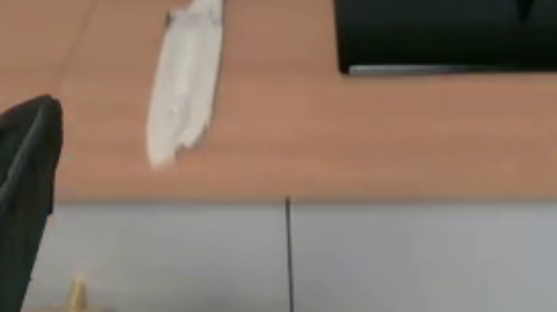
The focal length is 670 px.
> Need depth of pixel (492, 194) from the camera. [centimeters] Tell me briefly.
Depth: 33.7 cm.
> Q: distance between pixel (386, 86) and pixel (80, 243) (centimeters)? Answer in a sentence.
That's roughly 20.1 cm.
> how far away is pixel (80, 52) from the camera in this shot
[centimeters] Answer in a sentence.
The depth is 44.0 cm.
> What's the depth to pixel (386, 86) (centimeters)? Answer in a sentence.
Its depth is about 40.1 cm.
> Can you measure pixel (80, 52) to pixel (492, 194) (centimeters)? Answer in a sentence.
I get 27.6 cm.
